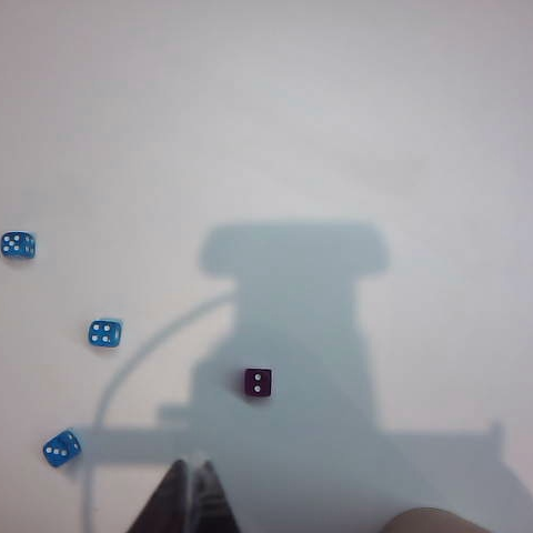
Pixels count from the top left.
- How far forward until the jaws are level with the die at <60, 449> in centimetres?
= 8.2
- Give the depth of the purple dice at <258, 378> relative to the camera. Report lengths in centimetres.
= 21.9
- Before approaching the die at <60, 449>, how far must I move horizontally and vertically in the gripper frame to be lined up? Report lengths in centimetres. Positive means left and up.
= +7.1, -10.1
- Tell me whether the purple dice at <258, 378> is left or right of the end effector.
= right
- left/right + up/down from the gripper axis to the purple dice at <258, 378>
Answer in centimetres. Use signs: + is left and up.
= -1.4, -7.4
